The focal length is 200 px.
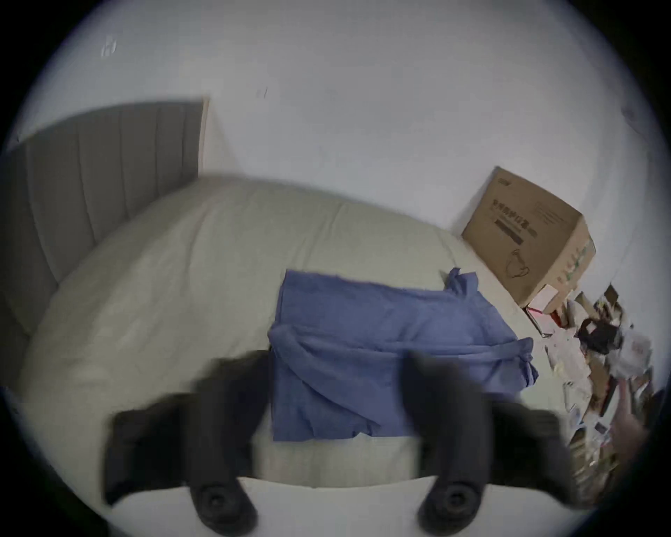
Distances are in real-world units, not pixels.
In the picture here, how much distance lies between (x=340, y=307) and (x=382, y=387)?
0.162 m

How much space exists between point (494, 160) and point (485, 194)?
8.31 inches

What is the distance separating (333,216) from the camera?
68.3cm

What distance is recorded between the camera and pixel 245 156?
0.777 meters

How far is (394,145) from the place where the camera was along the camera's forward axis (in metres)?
0.776

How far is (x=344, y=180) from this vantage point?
2.912ft

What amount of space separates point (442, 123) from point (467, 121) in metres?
0.157

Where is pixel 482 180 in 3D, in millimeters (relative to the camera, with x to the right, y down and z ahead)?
(834, -509, 858)

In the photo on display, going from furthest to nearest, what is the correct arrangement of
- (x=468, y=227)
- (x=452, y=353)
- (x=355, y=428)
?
(x=468, y=227) → (x=452, y=353) → (x=355, y=428)

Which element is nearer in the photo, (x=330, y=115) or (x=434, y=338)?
(x=434, y=338)

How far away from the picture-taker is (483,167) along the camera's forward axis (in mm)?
810

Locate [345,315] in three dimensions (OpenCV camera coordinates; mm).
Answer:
(17, 83, 353)

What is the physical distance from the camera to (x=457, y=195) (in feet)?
3.044

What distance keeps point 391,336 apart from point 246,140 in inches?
37.82

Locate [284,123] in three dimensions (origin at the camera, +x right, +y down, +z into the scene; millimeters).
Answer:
(-226, -639, 699)

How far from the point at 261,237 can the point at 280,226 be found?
85mm

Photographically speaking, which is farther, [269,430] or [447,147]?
[447,147]

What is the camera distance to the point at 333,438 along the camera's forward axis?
0.185 meters

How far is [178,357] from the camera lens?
0.661 ft

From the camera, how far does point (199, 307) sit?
10.78 inches

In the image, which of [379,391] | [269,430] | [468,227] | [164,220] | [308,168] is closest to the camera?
[269,430]

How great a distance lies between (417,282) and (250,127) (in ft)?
3.031
